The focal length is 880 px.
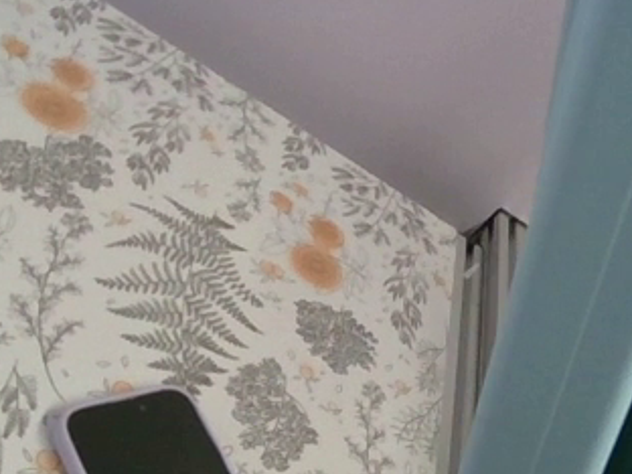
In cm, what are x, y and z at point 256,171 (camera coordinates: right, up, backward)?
(-4.2, 4.6, -63.9)

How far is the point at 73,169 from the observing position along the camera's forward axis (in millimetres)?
536

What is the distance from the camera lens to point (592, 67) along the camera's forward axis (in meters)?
0.062

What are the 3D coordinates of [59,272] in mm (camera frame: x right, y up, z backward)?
(-136, -19, -476)

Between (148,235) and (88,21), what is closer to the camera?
(148,235)

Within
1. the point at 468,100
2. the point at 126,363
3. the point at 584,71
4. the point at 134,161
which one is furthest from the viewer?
the point at 468,100

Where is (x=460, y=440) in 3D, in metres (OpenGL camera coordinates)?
(0.094, -0.132, -0.558)

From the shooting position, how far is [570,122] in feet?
0.212

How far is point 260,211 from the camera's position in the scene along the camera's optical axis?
60.8 cm

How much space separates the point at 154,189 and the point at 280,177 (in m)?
0.116

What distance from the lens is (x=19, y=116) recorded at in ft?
1.784

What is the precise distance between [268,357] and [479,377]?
17.5cm

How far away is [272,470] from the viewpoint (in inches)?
18.09

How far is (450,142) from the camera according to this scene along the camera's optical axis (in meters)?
0.765

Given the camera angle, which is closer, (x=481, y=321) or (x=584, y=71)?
(x=584, y=71)

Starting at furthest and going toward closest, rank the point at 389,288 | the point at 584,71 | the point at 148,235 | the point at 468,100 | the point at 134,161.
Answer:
the point at 468,100 > the point at 389,288 > the point at 134,161 > the point at 148,235 > the point at 584,71

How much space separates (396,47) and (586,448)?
0.678 metres

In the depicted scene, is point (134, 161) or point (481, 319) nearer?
point (134, 161)

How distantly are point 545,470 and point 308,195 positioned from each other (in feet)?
1.915

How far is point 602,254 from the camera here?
0.218 ft

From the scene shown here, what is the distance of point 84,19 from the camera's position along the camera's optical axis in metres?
0.650

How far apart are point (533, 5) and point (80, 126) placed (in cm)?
36.0
